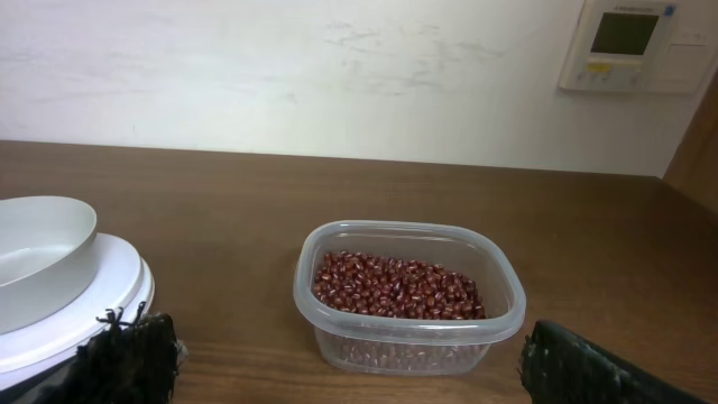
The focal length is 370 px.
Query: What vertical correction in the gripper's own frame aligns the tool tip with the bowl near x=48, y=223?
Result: 70 millimetres down
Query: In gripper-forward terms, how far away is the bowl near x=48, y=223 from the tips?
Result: approximately 191 millimetres
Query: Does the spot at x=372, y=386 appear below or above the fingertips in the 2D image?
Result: below
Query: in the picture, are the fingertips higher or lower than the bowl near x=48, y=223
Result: lower
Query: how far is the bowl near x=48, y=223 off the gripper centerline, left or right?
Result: 256 millimetres to the left
